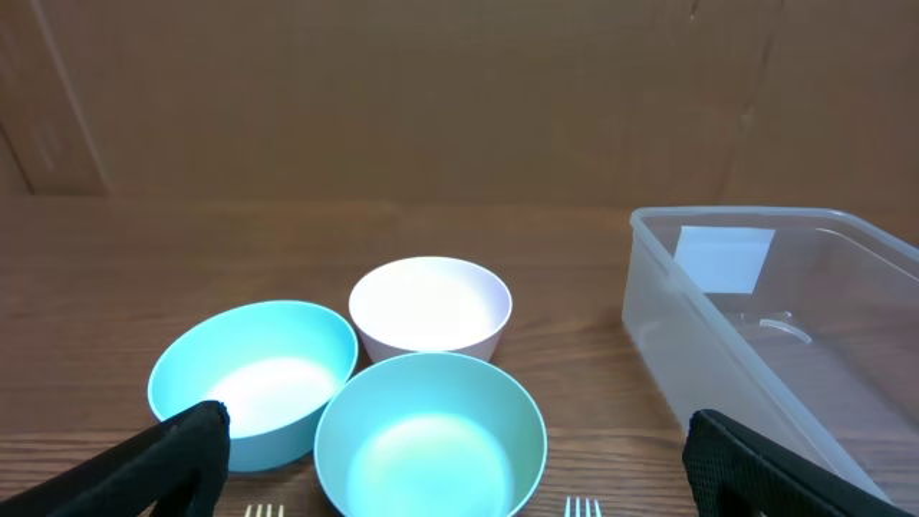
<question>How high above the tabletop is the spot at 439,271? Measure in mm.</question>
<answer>It's 39 millimeters up.</answer>
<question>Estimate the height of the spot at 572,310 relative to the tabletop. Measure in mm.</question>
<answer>It's 0 millimeters up.</answer>
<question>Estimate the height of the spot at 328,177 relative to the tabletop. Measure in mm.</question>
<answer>It's 30 millimeters up.</answer>
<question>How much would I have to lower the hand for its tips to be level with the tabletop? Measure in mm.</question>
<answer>The tips are 170 millimeters up.</answer>
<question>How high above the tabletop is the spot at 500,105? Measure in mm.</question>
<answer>Its height is 125 millimeters.</answer>
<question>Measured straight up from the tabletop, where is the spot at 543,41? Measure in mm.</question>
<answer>It's 197 millimeters up.</answer>
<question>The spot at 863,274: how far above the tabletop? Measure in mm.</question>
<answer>It's 69 millimeters up.</answer>
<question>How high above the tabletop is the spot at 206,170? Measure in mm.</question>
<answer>It's 38 millimeters up.</answer>
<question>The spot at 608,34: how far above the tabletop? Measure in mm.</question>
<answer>It's 207 millimeters up.</answer>
